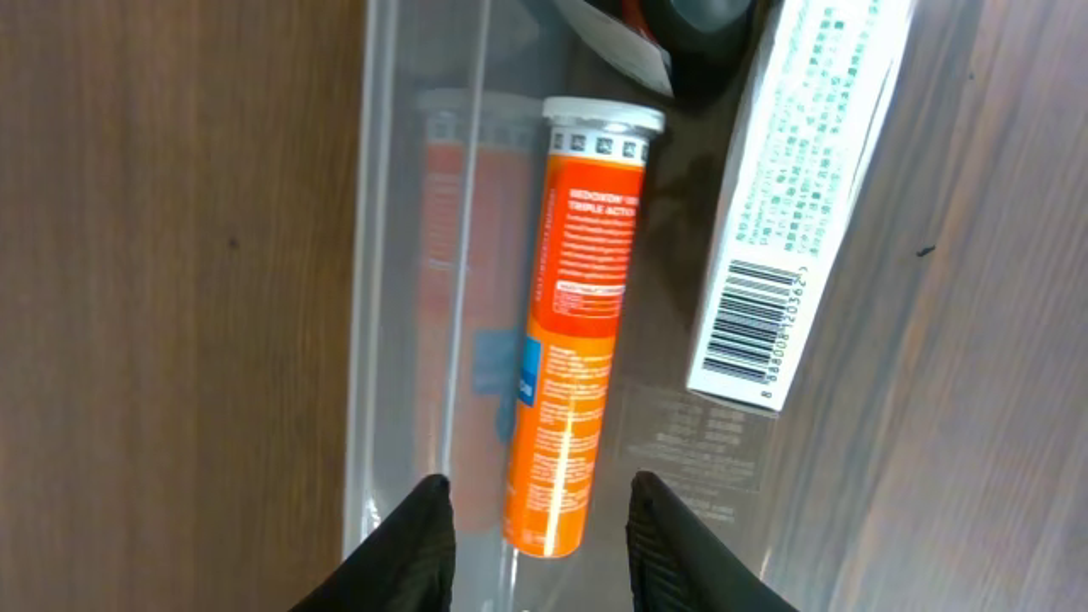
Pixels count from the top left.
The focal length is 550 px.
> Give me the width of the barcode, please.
1.5 centimeters
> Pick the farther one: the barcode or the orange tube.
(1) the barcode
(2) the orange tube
(2) the orange tube
